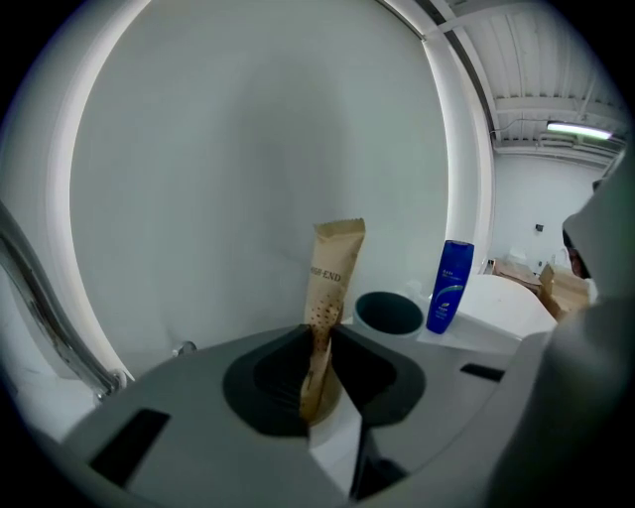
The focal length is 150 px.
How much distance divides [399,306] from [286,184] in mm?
267

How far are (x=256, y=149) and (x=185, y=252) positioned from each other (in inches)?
8.13

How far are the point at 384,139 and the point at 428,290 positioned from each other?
84.3 cm

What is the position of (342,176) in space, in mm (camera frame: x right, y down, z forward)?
(56, -177, 314)

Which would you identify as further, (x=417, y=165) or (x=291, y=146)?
(x=417, y=165)

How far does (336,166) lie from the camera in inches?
11.80

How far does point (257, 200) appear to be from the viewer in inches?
9.32

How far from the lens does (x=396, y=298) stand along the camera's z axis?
0.18 metres

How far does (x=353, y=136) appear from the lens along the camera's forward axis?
0.30m

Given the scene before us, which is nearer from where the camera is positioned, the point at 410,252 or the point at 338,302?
the point at 338,302

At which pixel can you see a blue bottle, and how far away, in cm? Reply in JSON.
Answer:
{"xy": [449, 287], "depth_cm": 20.7}

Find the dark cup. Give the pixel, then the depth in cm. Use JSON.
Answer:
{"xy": [388, 312], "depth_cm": 18.0}

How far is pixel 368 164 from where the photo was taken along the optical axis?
34.6cm

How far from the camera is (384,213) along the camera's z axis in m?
0.42

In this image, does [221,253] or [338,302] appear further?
[221,253]

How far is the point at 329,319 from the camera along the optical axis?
3.97 inches

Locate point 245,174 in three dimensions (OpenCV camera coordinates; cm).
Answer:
(-11.9, -13.2, 21.5)

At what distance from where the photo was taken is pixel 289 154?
24.3cm

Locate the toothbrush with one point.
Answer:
(330,274)

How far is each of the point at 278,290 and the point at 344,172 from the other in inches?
11.73
